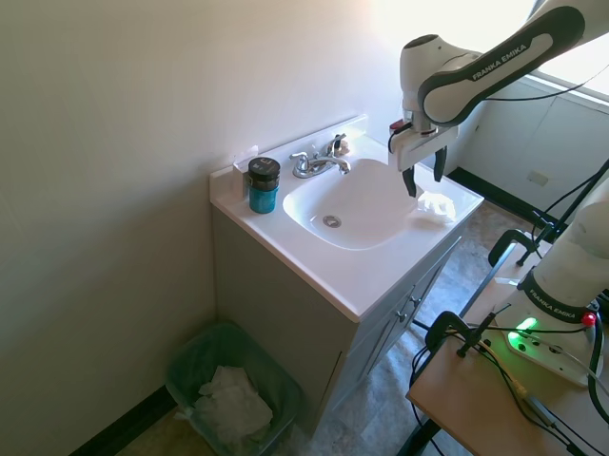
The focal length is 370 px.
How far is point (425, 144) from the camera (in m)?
0.839
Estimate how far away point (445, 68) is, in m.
0.660
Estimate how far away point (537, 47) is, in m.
0.542
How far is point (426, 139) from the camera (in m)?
0.836
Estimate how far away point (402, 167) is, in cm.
83.0
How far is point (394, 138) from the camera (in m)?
0.800
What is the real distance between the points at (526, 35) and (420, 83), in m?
0.217
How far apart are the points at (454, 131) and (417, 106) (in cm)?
15.4
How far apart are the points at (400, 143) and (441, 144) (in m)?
0.131
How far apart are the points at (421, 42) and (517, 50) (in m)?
0.200
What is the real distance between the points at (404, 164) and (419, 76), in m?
0.186
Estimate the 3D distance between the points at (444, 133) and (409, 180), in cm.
12.9
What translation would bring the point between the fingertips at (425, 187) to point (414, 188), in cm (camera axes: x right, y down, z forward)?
-4.0, 0.6, -3.8
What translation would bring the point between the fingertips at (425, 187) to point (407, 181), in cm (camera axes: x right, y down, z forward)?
-5.6, -0.9, -4.1
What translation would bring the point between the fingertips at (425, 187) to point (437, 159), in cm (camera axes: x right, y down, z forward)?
2.0, -6.7, -2.5
